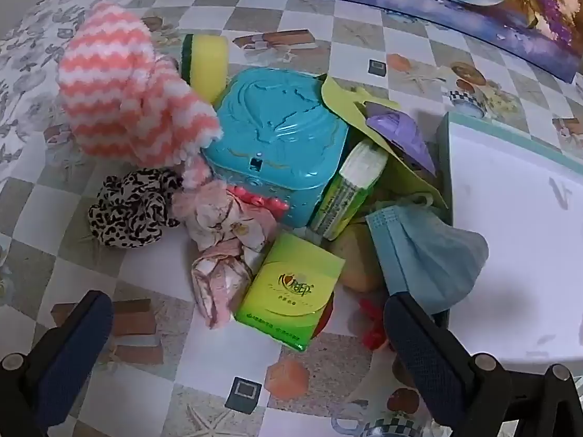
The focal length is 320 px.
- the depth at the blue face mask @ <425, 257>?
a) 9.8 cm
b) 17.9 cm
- b) 17.9 cm
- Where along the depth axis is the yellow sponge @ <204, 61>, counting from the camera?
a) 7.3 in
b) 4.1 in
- a) 7.3 in
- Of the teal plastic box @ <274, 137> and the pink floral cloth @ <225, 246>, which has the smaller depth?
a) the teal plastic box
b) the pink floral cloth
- a) the teal plastic box
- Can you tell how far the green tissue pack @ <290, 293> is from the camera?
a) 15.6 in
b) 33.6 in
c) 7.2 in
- c) 7.2 in
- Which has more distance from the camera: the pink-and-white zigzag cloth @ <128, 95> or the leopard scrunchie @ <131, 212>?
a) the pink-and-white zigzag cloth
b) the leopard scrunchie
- b) the leopard scrunchie
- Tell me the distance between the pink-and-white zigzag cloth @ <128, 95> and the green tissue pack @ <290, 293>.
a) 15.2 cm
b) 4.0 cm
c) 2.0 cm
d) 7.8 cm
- a) 15.2 cm
